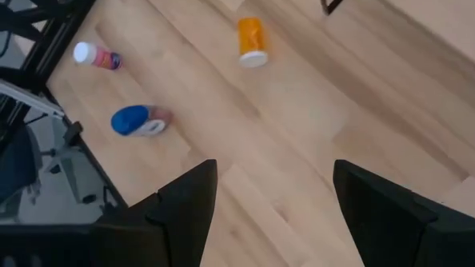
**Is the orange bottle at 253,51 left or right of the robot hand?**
Left

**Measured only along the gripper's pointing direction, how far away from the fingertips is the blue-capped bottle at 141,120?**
30.9 centimetres

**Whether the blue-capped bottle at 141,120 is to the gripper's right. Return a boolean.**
False

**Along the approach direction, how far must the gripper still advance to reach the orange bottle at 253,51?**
31.1 centimetres

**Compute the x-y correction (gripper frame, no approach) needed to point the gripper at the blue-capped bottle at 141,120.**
Left 19.9 centimetres, down 8.8 centimetres

